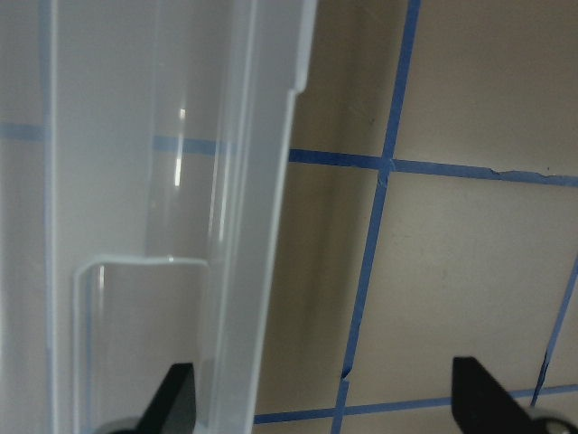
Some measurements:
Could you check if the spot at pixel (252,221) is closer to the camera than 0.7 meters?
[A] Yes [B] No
A
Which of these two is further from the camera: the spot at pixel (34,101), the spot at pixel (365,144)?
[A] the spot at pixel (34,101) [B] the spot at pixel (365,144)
B
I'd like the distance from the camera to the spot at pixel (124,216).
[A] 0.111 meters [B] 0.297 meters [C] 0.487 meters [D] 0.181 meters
B
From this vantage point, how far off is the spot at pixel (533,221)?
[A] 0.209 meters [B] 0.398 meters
B
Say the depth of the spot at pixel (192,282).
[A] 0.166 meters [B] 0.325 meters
B
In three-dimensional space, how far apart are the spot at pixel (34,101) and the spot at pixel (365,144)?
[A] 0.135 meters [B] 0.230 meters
B
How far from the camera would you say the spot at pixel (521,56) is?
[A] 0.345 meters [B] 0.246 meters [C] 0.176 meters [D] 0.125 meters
A
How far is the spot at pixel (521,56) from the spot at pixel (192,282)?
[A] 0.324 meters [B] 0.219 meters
A
